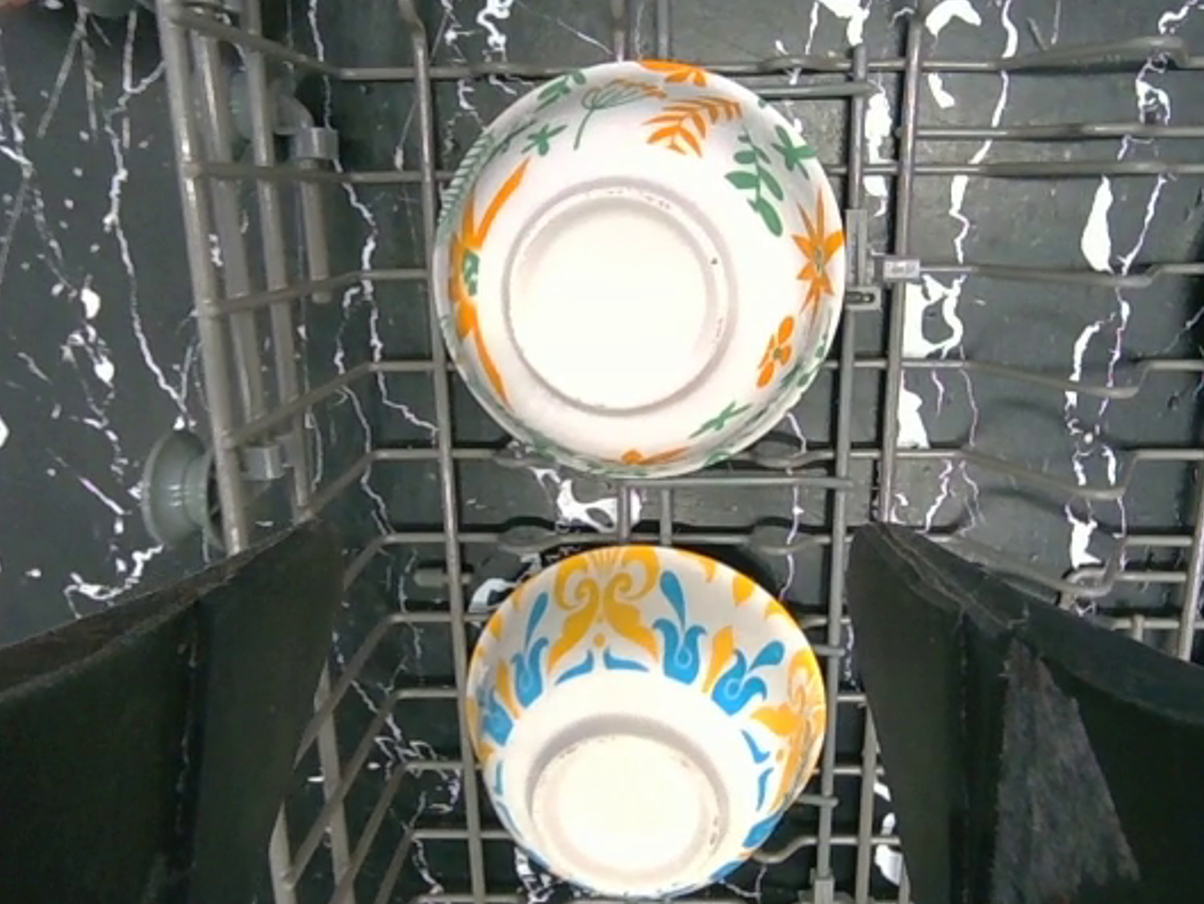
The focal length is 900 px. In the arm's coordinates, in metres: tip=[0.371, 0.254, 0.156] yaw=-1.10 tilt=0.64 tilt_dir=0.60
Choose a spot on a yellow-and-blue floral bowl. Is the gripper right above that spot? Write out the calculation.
Yellow-and-blue floral bowl: at (645, 691)
Spot straight below the gripper: (633, 426)
Gap right in the image ≈ 0.003 m
Gap up in the image ≈ -0.076 m
Image right, in the arm's axes = (cos(yaw), sin(yaw)) = (cos(-1.10), sin(-1.10)) = (0.454, -0.891)
Image up, in the arm's axes = (-sin(yaw), cos(yaw)) = (0.891, 0.454)
Move = gap right × image right + gap up × image up = 0.003 × (0.454, -0.891) + (-0.076) × (0.891, 0.454) = (-0.066, -0.037) m
New position = tip + move = (0.371, 0.254) + (-0.066, -0.037) = (0.305, 0.217) m
Length of the move = √((-0.066)² + (-0.037)²) = 0.076 m
Lined up (within 0.02 m)? 0.076 ≥ 0.02, so no
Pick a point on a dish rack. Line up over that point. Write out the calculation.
Dish rack: at (401, 873)
Spot straight below the gripper: (633, 426)
Gap right in the image ≈ -0.093 m
Gap up in the image ≈ -0.192 m
Image right, in the arm's axes = (cos(yaw), sin(yaw)) = (cos(-1.10), sin(-1.10)) = (0.454, -0.891)
Image up, in the arm's axes = (-sin(yaw), cos(yaw)) = (0.891, 0.454)
Move = gap right × image right + gap up × image up = -0.093 × (0.454, -0.891) + (-0.192) × (0.891, 0.454) = (-0.213, -0.004) m
New position = tip + move = (0.371, 0.254) + (-0.213, -0.004) = (0.158, 0.250) m
Length of the move = √((-0.213)² + (-0.004)²) = 0.213 m
Already lined up (within 0.02 m)? 0.213 ≥ 0.02, so no
